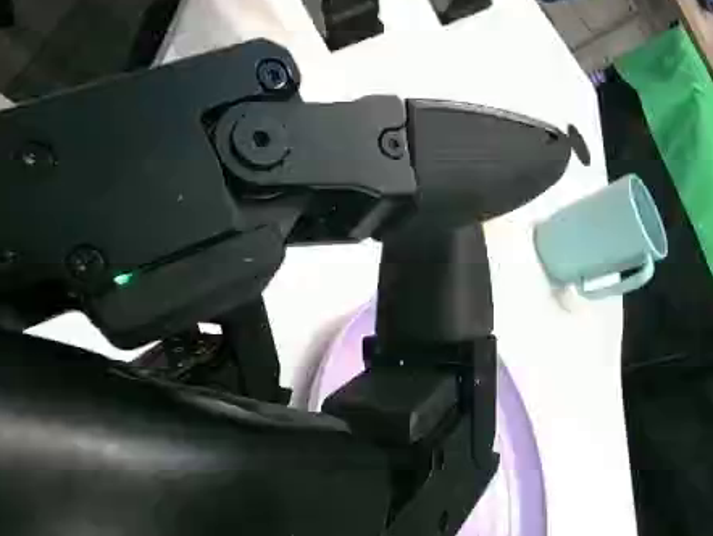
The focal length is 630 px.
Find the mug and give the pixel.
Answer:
[605,236]

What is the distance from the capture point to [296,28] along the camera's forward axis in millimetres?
385

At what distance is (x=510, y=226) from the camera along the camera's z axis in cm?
47.6

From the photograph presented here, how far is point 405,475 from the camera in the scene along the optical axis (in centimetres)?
10.0

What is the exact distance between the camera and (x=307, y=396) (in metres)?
0.272

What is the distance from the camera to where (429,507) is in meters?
0.101
